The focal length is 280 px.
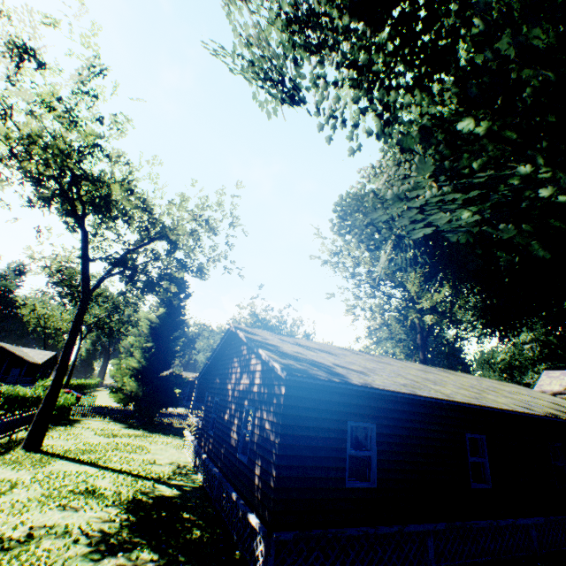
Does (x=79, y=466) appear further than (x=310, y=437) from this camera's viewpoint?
Yes

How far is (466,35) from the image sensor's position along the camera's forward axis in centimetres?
780

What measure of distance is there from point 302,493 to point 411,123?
457 inches

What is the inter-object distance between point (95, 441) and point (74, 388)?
44.6m

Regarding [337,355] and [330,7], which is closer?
[330,7]

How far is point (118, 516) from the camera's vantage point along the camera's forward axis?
28.3 feet

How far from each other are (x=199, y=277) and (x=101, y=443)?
39.7ft

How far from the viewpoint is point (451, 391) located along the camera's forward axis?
973cm

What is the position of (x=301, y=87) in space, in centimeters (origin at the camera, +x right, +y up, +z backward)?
(62, 672, -971)

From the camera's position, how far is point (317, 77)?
960cm

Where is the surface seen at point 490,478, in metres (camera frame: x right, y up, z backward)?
(7.12, -6.72, -9.71)

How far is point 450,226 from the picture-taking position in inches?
266

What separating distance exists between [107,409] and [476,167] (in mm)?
32843

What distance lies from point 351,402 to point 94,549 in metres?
7.38

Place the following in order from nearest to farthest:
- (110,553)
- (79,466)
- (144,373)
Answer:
(110,553) → (79,466) → (144,373)

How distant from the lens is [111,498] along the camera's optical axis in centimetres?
988

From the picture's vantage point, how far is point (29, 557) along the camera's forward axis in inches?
244

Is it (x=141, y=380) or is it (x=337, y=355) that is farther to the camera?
(x=141, y=380)

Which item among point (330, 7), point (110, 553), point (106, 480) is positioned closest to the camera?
point (110, 553)

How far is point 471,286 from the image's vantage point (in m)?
13.5

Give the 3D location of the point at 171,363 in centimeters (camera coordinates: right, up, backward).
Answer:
(-1114, -806, -2819)

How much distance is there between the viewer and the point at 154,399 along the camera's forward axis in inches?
1110

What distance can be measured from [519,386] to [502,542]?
1213 cm
